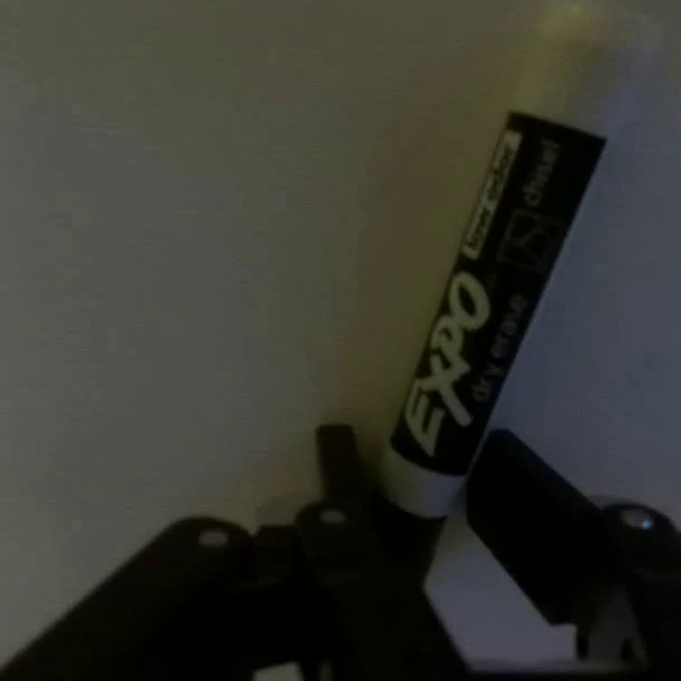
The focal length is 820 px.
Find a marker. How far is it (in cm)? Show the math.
Location: (597, 40)
Endpoints: (391, 500), (610, 7)
Size in the image = sqrt((610 - 391)**2 + (500 - 7)**2) = 539 px
Physical size ~ 9.6 cm
Distance = focal length * physical size / size in the image = 820 * 9.6 / 539 = 14.6 cm
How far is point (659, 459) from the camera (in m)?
0.168
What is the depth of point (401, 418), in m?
0.158
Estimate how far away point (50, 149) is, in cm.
15.4
